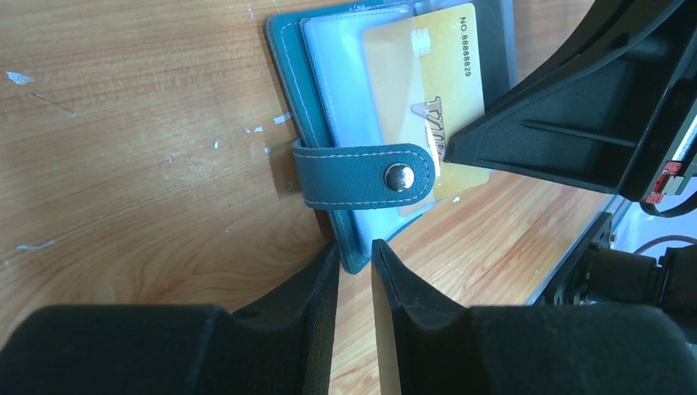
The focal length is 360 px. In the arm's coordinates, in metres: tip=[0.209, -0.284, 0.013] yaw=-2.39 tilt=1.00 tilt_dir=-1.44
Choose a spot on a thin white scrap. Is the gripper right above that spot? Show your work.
Thin white scrap: at (22, 247)
Where the gripper would land: (353, 245)
Error right in the picture ≈ -0.102 m
Error up in the picture ≈ 0.013 m
Picture right, in the arm's axes = (cos(yaw), sin(yaw)) = (cos(-2.39), sin(-2.39)) = (-0.731, -0.683)
Picture up, in the arm's axes = (-sin(yaw), cos(yaw)) = (0.683, -0.731)
Move = error right · picture right + error up · picture up = -0.102 · (-0.731, -0.683) + 0.013 · (0.683, -0.731) = (0.083, 0.060) m
New position = tip + move = (0.209, -0.284) + (0.083, 0.060) = (0.292, -0.224) m
Distance to move = √(0.083² + 0.060²) = 0.102 m
Lined up (within 0.02 m)? 0.102 ≥ 0.02, so no
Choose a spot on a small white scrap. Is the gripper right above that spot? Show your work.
Small white scrap: at (18, 77)
Where the gripper would land: (353, 245)
Error right in the picture ≈ -0.099 m
Error up in the picture ≈ 0.053 m
Picture right, in the arm's axes = (cos(yaw), sin(yaw)) = (cos(-2.39), sin(-2.39)) = (-0.731, -0.683)
Picture up, in the arm's axes = (-sin(yaw), cos(yaw)) = (0.683, -0.731)
Move = error right · picture right + error up · picture up = -0.099 · (-0.731, -0.683) + 0.053 · (0.683, -0.731) = (0.109, 0.029) m
New position = tip + move = (0.209, -0.284) + (0.109, 0.029) = (0.318, -0.255) m
Distance to move = √(0.109² + 0.029²) = 0.113 m
Lined up (within 0.02 m)? 0.113 ≥ 0.02, so no
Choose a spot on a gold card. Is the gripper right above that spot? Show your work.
Gold card: at (422, 48)
Where the gripper would land: (353, 245)
Error right in the picture ≈ 0.026 m
Error up in the picture ≈ 0.082 m
Picture right, in the arm's axes = (cos(yaw), sin(yaw)) = (cos(-2.39), sin(-2.39)) = (-0.731, -0.683)
Picture up, in the arm's axes = (-sin(yaw), cos(yaw)) = (0.683, -0.731)
Move = error right · picture right + error up · picture up = 0.026 · (-0.731, -0.683) + 0.082 · (0.683, -0.731) = (0.037, -0.078) m
New position = tip + move = (0.209, -0.284) + (0.037, -0.078) = (0.246, -0.362) m
Distance to move = √(0.037² + (-0.078)²) = 0.086 m
Lined up (within 0.02 m)? 0.086 ≥ 0.02, so no
